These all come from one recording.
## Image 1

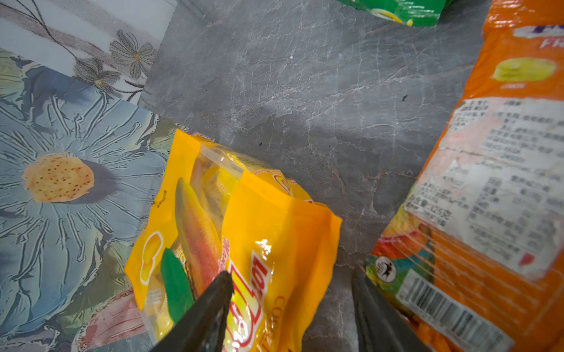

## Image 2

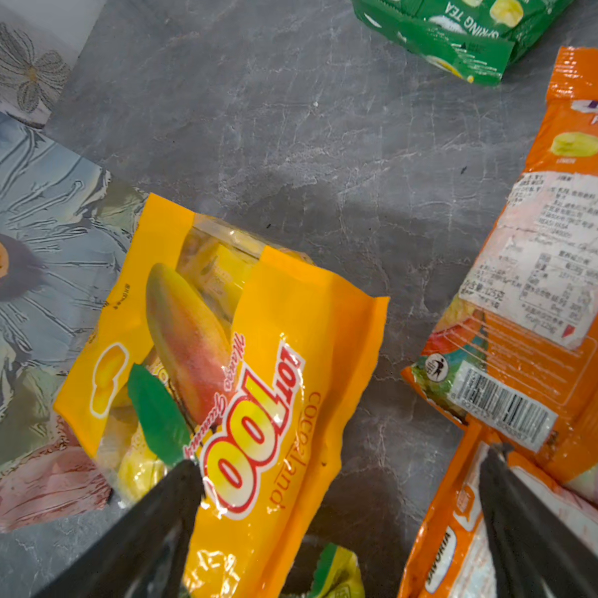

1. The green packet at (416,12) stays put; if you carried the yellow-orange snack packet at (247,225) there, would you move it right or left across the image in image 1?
Right.
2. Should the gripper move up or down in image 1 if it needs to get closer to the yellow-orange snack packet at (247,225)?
Up.
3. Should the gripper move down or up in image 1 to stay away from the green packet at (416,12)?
Down.
